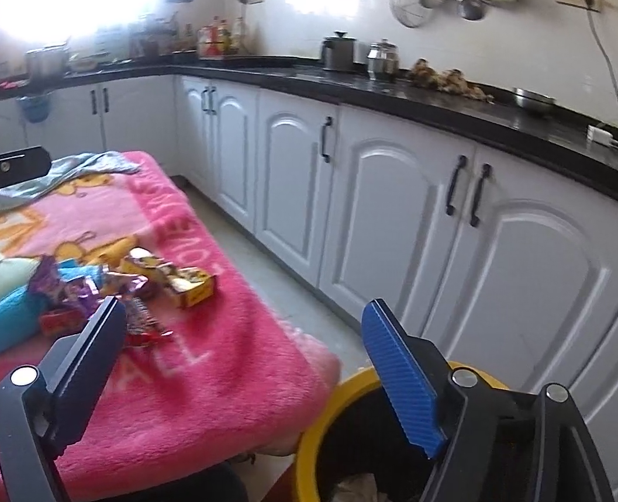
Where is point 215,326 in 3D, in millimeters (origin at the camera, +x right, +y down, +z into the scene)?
(-91, 77, 346)

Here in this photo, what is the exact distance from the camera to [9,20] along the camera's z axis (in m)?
1.183

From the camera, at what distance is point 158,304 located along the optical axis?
37.1 cm

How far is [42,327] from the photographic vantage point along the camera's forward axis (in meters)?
0.274

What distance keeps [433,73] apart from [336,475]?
113.7 centimetres

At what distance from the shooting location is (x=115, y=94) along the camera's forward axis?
1.495 metres

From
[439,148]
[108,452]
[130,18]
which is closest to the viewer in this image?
[108,452]

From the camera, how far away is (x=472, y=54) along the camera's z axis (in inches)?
40.06

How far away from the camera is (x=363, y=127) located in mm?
832

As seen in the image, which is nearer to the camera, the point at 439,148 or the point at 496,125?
the point at 496,125

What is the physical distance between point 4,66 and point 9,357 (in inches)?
84.10

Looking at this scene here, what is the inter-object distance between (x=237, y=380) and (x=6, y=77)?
2.259 meters

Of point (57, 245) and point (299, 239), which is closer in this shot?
point (57, 245)

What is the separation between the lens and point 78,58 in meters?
1.537

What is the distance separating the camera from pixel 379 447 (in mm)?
442

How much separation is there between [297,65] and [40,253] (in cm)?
150.2

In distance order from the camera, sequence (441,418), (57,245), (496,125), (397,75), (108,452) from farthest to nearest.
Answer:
(397,75), (496,125), (57,245), (108,452), (441,418)

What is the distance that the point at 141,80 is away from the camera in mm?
1554

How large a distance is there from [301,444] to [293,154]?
0.920 m

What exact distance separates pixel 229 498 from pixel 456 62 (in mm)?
1346

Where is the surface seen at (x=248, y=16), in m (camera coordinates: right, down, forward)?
(-0.329, -1.480, 1.895)

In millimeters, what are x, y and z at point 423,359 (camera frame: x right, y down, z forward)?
(33, 31, 95)

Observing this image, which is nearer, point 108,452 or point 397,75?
point 108,452
